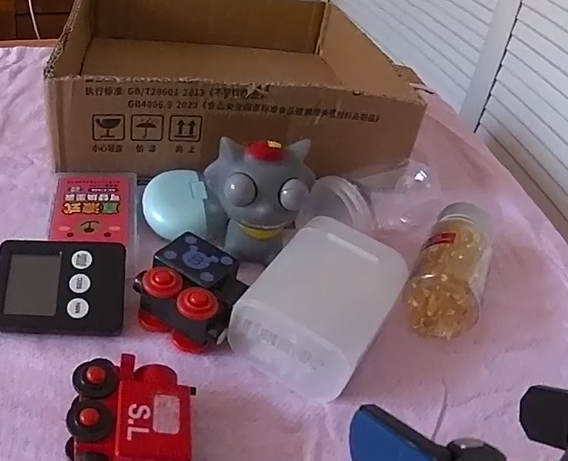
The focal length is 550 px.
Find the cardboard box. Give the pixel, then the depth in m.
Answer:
[221, 93], 0.331 m

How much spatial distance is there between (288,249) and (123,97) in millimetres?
137

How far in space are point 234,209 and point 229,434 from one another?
0.118 m

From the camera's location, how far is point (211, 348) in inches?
10.54

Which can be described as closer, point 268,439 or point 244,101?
point 268,439

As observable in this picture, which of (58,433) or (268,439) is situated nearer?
(58,433)

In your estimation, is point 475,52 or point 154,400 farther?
point 475,52

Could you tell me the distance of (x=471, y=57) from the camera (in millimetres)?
865

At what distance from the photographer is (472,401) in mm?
276

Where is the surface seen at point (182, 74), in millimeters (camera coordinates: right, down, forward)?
(-87, -142, 477)

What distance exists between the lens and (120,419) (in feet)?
0.640

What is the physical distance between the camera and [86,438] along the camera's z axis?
186 millimetres

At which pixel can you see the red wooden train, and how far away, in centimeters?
(133,425), 19.5 centimeters

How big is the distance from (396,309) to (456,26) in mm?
744

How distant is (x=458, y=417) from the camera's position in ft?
0.872

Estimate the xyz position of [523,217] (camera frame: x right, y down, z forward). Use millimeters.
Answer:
(199, -14, 427)

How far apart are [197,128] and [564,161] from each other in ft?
1.697

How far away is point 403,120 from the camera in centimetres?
37.2

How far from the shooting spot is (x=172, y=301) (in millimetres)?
254
